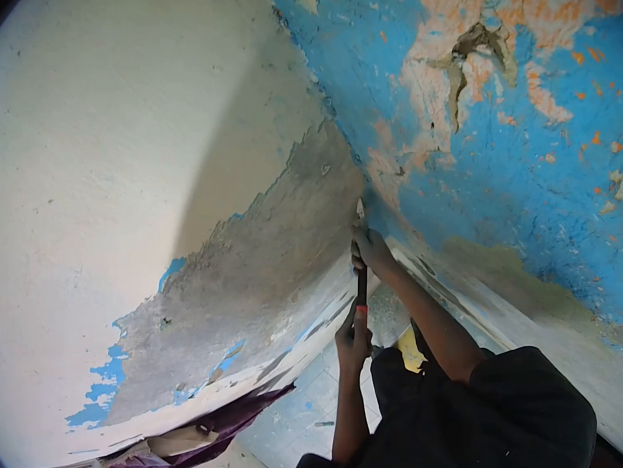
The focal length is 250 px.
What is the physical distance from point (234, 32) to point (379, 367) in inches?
42.50

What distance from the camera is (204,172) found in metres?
0.19

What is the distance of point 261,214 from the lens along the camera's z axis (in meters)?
0.29

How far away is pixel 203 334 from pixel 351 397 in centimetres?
30.8

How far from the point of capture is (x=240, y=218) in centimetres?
26.3

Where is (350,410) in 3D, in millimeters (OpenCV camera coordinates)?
(73, 351, 411)

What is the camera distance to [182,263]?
23.1 cm

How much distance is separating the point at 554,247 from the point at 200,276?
0.35 meters

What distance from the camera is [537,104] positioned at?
6.4 cm

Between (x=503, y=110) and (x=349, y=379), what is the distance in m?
0.48

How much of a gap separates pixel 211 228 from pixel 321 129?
0.520 ft

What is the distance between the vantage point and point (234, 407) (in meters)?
0.80

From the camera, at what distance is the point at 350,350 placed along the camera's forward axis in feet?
1.46

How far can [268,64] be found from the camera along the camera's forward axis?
163 mm

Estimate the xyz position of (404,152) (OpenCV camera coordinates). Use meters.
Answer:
(0.090, -0.081, 0.228)

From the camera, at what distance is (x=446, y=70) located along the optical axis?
9.6cm

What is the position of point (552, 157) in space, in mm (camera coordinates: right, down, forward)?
(120, -41, 79)
